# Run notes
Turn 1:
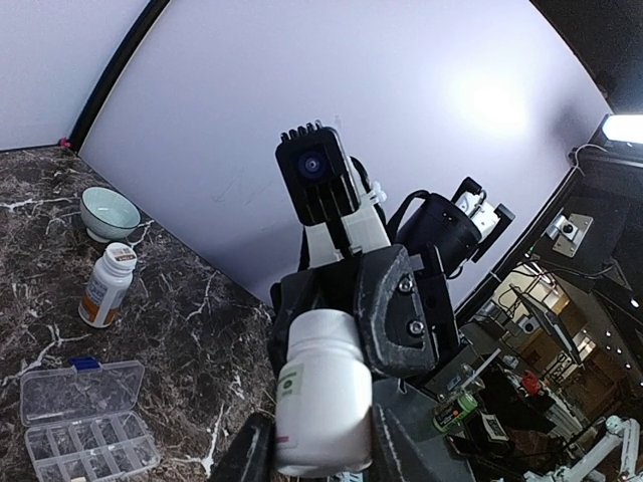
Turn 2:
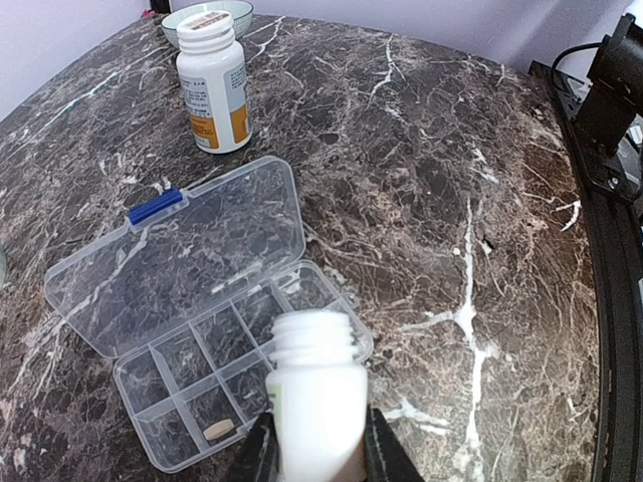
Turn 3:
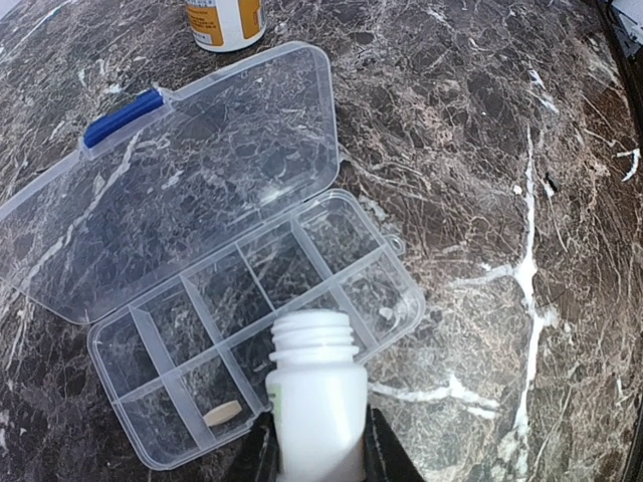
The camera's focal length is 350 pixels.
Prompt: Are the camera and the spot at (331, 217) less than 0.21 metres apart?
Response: Yep.

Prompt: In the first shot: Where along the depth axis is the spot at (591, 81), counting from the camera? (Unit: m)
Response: ~0.601 metres.

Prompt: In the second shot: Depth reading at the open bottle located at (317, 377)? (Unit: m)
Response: ~0.080 metres.

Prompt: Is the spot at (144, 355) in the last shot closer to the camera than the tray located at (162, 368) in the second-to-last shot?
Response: Yep.

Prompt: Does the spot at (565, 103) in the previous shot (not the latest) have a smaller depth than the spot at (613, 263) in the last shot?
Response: Nope.

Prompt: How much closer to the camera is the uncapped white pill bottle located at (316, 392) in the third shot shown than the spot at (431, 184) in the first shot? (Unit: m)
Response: 0.627 metres.

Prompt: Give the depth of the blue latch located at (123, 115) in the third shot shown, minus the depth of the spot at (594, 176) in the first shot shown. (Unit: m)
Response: -0.548 metres.

